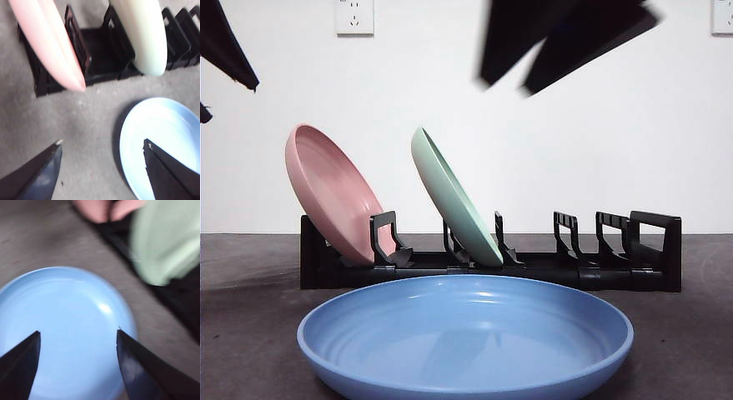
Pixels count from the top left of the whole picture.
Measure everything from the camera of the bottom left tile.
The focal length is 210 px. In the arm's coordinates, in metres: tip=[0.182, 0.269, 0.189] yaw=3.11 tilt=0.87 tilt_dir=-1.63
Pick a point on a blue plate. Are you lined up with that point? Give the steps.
Blue plate: pixel (61, 316)
Spot straight below the gripper: (71, 372)
Gap right in the image ≈ -0.016 m
Gap up in the image ≈ 0.073 m
Image right, in the arm's axes = (cos(yaw), sin(yaw)) = (cos(3.11), sin(3.11)) = (-1.000, 0.032)
Image up, in the arm's axes = (-sin(yaw), cos(yaw)) = (-0.032, -1.000)
Move = gap right × image right + gap up × image up = -0.016 × (-1.000, 0.032) + 0.073 × (-0.032, -1.000) = (0.014, -0.074) m
New position = tip + move = (0.182, 0.269) + (0.014, -0.074) = (0.196, 0.195) m
Length of the move = √(0.014² + (-0.074)²) = 0.075 m
Lined up (within 0.02 m)? 0.075 ≥ 0.02, so no
